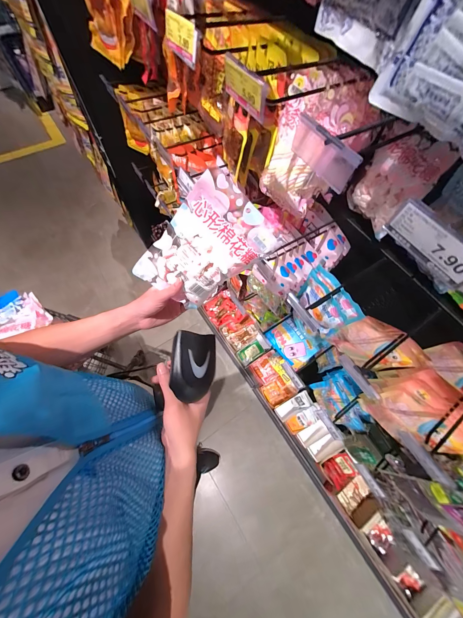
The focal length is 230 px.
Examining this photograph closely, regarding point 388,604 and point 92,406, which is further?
point 388,604

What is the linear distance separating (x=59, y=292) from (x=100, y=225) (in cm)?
54.7

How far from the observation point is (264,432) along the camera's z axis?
1250 millimetres

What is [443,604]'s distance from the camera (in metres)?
0.805

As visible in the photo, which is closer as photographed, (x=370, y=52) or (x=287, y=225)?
(x=370, y=52)

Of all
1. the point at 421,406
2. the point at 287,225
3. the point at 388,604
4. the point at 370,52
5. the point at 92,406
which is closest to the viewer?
the point at 92,406

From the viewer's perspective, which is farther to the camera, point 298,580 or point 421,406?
point 298,580

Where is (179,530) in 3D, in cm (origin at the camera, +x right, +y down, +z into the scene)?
(-7.1, 30.0, 31.7)

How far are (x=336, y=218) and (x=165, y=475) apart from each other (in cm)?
70.1

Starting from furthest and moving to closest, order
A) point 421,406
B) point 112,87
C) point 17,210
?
point 17,210 → point 112,87 → point 421,406

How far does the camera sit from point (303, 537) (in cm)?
104.2

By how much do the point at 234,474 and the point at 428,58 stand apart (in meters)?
1.473

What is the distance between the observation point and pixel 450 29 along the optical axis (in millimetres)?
239

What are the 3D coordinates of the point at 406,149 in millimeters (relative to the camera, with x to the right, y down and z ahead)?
(330, -300, 438)

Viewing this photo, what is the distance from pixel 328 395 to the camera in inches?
33.69

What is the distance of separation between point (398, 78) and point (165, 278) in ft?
1.430

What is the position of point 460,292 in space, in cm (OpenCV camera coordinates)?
(48.8, -3.4, 49.7)

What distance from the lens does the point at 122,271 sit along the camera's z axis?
1.663m

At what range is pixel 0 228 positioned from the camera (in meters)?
1.562

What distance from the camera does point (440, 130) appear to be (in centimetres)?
28.0

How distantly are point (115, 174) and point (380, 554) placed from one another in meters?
1.965

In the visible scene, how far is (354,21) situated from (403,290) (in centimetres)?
58.0

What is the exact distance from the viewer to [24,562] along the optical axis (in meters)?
0.159
